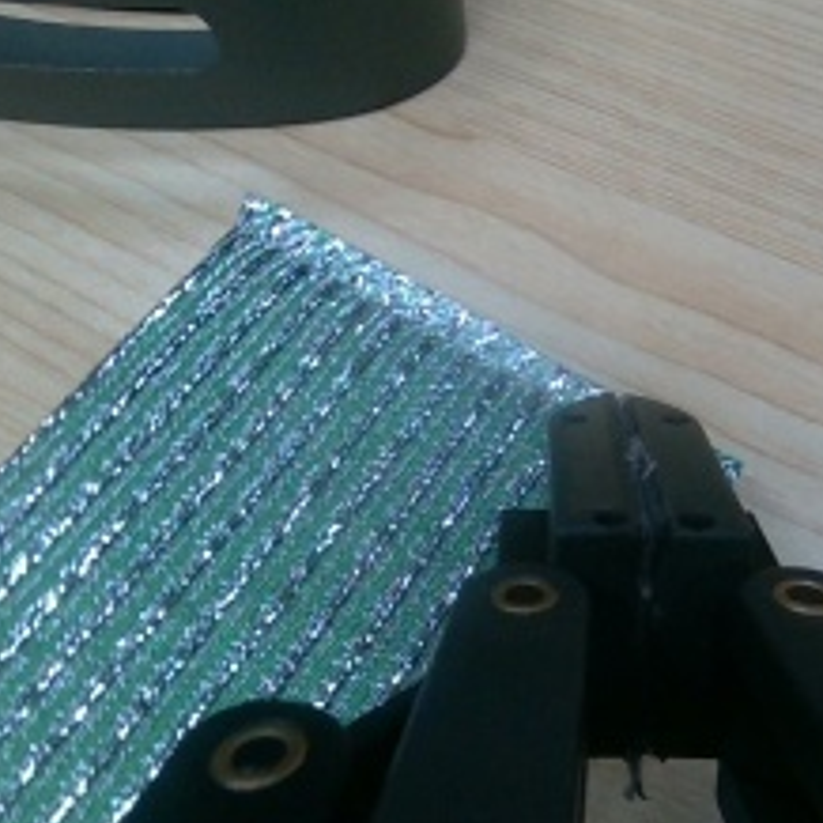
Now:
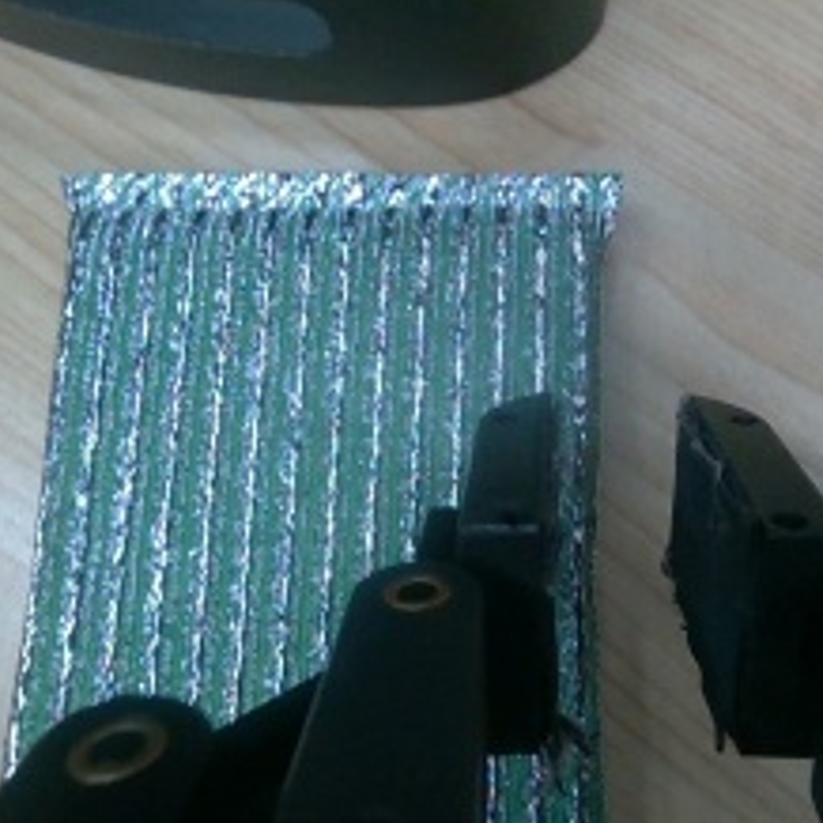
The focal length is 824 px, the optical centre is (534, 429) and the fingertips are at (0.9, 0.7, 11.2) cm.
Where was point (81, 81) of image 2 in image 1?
out of view
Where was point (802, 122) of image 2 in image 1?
[650, 109]
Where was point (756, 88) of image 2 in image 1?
[607, 88]
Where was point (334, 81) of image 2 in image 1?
[222, 100]
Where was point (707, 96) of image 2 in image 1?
[565, 96]
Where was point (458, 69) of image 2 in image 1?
[338, 80]
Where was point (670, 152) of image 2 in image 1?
[538, 140]
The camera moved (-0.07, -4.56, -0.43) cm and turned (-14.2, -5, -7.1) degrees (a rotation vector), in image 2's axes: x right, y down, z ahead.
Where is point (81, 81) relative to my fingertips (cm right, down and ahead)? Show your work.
Match in image 1: out of view, so can't triangulate
Depth ≈ 15.5 cm
Right of the camera = (x − centre x) × depth / focal length = (81 − 534) × 15.5 / 824 = -8.5 cm
Down from the camera = (y − centre y) × depth / focal length = (81 − 429) × 15.5 / 824 = -6.5 cm
From the fingertips = (right, down, depth) − fingertips = (-8.5, -6.5, 15.5) − (0.9, 0.7, 11.2) = (-9.4, -7.2, 4.3) cm
Between the fingers? no
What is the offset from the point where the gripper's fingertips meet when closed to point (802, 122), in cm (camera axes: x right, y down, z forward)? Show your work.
Match in image 1: (650, 109)
Lens distortion: small
With the camera's turn undone = (650, 109) rotated by (14.2, 5, 7.1) degrees = (806, -141)
Parallax in y = -141 − 122 = -263 px
Pixels from centre = -141 − 429 = -570 px
Depth = (focal length × move down − pixels from centre × move ahead) / parallax = (824 × (-4.56) − (-570) × (-0.43)) / (-263) = (-3757.44 − 245.1) / (-263) = -4002.54 / (-263) = 15.2 cm
Right of the camera = (x − centre x) × depth / focal length = (802 − 534) × 15.2 / 824 = 4.9 cm
Down from the camera = (y − centre y) × depth / focal length = (122 − 429) × 15.2 / 824 = -5.7 cm
From the fingertips = (right, down, depth) − fingertips = (4.9, -5.7, 15.2) − (0.9, 0.7, 11.2) = (4.0, -6.4, 4.0) cm
Between the fingers? no
